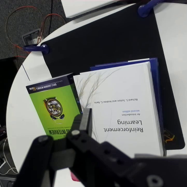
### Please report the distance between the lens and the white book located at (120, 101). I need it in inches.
16.4 inches

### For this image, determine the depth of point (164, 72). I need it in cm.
47.0 centimeters

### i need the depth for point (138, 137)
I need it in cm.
42.8 centimeters

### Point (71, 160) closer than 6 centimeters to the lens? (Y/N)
N

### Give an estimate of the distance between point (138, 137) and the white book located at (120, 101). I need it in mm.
101 millimeters

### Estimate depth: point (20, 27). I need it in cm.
153.3 centimeters

